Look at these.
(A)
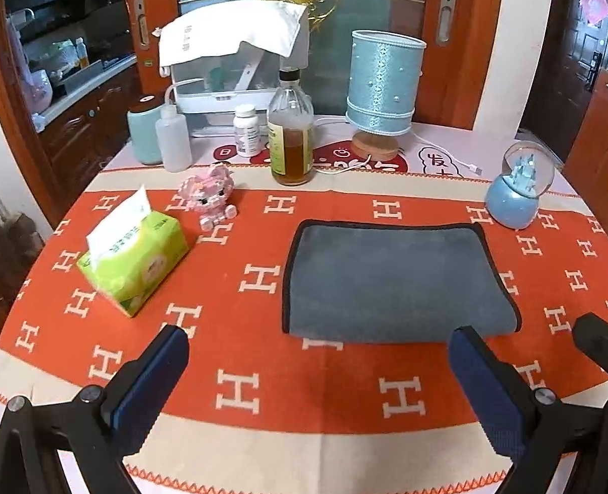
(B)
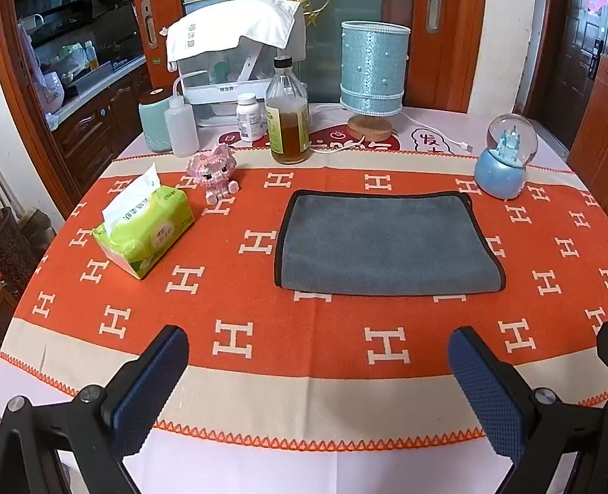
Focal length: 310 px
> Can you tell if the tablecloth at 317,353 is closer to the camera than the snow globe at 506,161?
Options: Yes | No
Yes
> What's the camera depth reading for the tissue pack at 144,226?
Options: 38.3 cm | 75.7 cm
38.3 cm
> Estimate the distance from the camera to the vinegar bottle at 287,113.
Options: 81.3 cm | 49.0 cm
49.0 cm
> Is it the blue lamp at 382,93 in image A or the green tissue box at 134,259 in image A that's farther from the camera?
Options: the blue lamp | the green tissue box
the blue lamp
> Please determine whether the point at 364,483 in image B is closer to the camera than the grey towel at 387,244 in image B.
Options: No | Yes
Yes
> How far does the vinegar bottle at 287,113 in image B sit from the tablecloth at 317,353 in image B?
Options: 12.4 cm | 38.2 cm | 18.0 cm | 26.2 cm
38.2 cm
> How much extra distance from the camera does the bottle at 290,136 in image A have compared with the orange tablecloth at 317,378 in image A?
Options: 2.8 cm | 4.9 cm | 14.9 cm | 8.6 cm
14.9 cm
